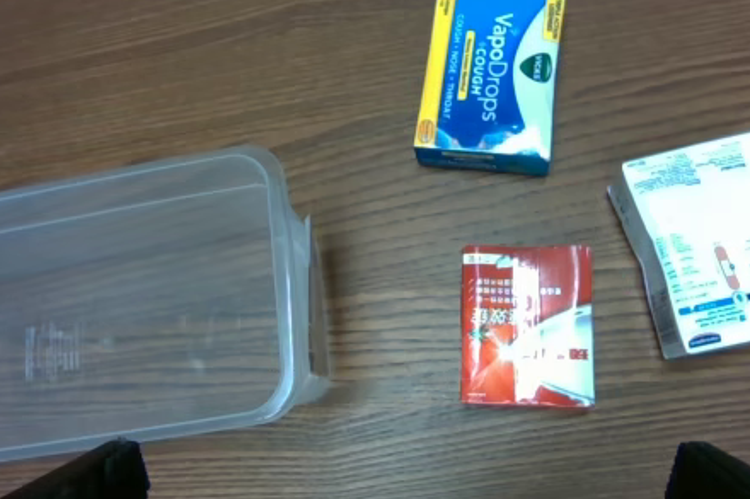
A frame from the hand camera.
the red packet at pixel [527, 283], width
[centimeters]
Measured across, the red packet at pixel [527, 283] comes to 6.7 centimeters.
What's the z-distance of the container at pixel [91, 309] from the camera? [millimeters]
The camera is separated from the container at pixel [91, 309] by 373 millimeters.
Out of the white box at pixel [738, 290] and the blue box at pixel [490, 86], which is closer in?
Of the white box at pixel [738, 290] and the blue box at pixel [490, 86], the lower depth value goes to the white box.
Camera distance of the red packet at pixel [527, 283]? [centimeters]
The red packet at pixel [527, 283] sits 30.2 centimeters from the camera.
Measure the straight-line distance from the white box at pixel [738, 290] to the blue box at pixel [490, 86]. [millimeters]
From the white box at pixel [738, 290] to the blue box at pixel [490, 86] it is 177 millimeters.
